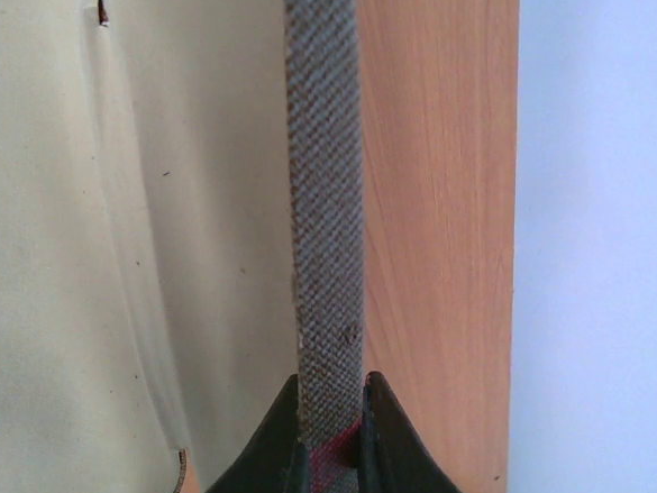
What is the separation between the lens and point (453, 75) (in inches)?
9.91

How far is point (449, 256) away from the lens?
29.6cm

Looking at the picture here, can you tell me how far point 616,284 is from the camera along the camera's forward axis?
36.4 cm

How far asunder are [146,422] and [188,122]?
0.371 feet

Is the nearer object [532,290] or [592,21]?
[592,21]

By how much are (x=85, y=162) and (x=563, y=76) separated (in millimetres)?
333

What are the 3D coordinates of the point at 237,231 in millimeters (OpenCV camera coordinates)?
(-35, -6, 168)

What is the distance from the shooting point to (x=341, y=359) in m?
0.076

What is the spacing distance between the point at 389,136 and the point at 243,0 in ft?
0.330

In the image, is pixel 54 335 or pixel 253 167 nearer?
pixel 54 335

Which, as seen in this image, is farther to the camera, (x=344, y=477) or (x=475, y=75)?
(x=475, y=75)

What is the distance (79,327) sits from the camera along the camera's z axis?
0.466 feet

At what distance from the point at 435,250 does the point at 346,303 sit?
217mm

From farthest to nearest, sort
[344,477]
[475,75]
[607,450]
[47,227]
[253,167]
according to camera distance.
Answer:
[607,450], [475,75], [253,167], [47,227], [344,477]

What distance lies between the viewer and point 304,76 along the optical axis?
0.212 feet

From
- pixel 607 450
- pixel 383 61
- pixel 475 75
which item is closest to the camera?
pixel 383 61

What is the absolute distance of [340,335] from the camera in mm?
75

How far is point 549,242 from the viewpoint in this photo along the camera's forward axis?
0.390 meters

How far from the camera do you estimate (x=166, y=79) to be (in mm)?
143

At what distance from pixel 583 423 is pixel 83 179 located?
0.497 metres

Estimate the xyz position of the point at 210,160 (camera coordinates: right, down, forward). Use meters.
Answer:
(-0.043, -0.031, 0.158)

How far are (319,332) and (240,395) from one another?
11.8cm

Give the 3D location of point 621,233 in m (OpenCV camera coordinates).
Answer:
(0.231, -0.011, 0.344)
